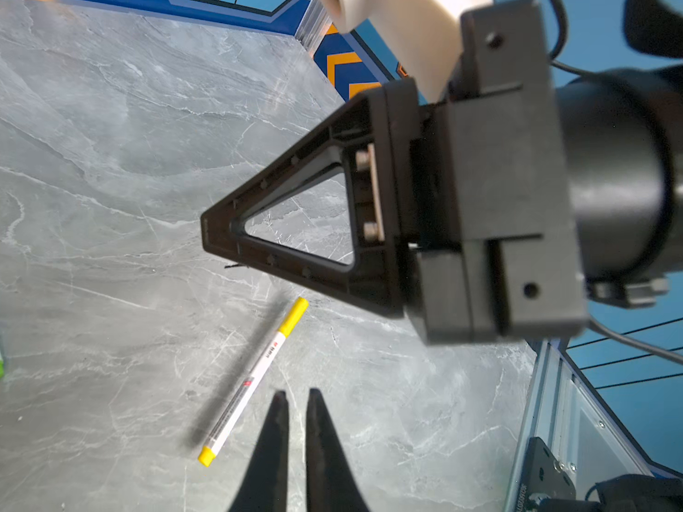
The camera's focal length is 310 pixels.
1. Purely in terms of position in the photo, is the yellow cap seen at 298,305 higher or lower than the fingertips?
higher
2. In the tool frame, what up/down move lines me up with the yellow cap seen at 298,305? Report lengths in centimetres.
10.7 down
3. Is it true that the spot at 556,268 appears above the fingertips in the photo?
yes
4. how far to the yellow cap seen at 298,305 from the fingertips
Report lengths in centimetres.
20.3
